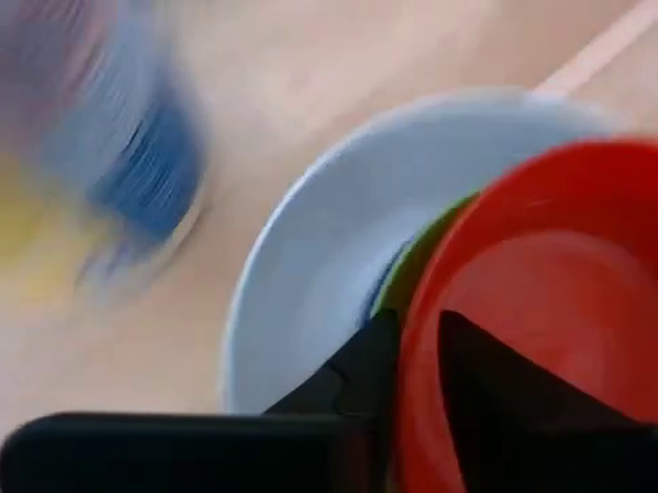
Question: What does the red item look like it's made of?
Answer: It looks like smooth plastic.

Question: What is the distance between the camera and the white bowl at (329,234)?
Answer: 16.9cm

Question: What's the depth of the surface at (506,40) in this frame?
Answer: 20.5cm

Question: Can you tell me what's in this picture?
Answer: A black gripper is at a red bowl, with a green rim and a pale plate or bowl beneath it, on a light wood-toned surface with a blurry blue and yellow item off to the left.

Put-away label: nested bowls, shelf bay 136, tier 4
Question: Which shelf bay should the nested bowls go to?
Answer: They should go to shelf bay 136.

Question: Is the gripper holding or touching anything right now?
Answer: Yes, it appears to have its fingers on either side of the red bowl's rim.

